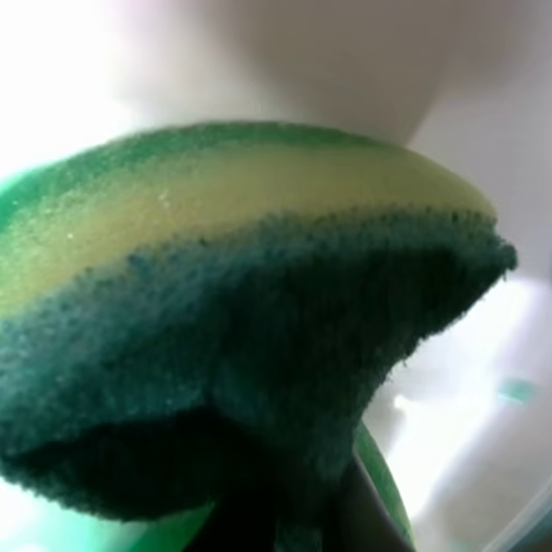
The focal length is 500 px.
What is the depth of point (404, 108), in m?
0.08
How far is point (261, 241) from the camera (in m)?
0.07
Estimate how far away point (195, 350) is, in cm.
7.0
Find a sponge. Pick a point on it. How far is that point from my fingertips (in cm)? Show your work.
Where the fingertips would meet: at (298, 453), depth ≈ 9.5 cm
Sponge: at (209, 307), depth ≈ 6.8 cm
Ahead = object depth − fingertip depth = 6.8 − 9.5 = -2.7 cm
Right of the fingertips ≈ -1.2 cm
Down from the fingertips ≈ -3.0 cm
Total distance = √(ahead² + right² + down²) = √((-2.7)² + (-1.2)² + (-3.0)²) = 4.2 cm
